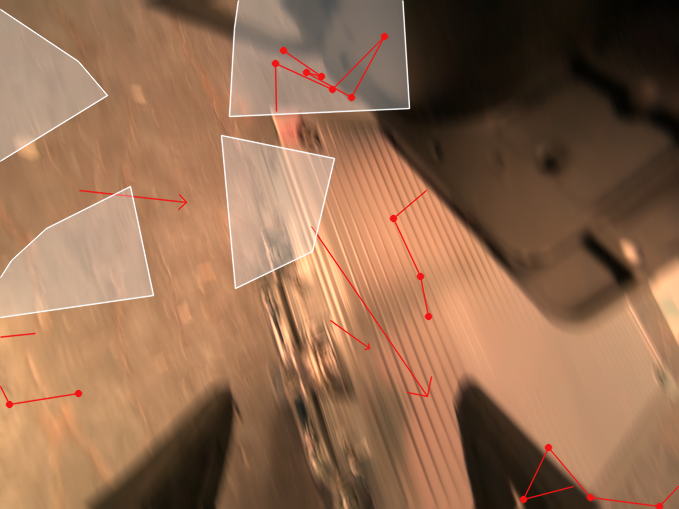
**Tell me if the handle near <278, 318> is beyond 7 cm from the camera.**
Yes

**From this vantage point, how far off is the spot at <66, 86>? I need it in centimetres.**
Approx. 15.3 cm

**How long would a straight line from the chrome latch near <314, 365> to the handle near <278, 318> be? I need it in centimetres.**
Approx. 4.4 cm

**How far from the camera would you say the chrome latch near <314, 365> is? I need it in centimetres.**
Approx. 11.7 cm

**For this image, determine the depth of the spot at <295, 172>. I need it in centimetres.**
Approx. 11.9 cm

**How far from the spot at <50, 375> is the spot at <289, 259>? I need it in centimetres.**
Approx. 10.5 cm

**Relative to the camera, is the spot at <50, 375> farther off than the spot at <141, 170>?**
No

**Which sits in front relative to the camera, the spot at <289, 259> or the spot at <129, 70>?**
The spot at <289, 259>

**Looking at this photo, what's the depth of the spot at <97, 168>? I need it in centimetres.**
Approx. 14.7 cm

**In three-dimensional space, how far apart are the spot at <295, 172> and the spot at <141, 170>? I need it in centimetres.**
Approx. 9.7 cm

